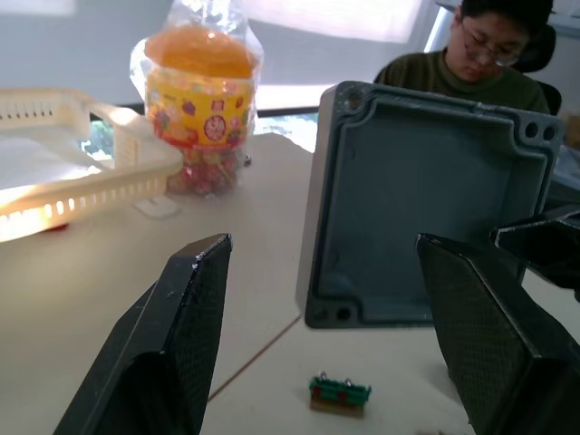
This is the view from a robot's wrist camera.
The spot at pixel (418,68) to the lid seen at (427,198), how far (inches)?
approximately 38 in
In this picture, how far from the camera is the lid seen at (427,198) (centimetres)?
approximately 12 cm
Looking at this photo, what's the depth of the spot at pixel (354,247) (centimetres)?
approximately 11 cm
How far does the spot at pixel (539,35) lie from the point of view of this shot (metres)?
approximately 0.86 m
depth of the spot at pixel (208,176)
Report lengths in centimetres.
approximately 50 cm
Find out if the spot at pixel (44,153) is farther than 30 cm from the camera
yep
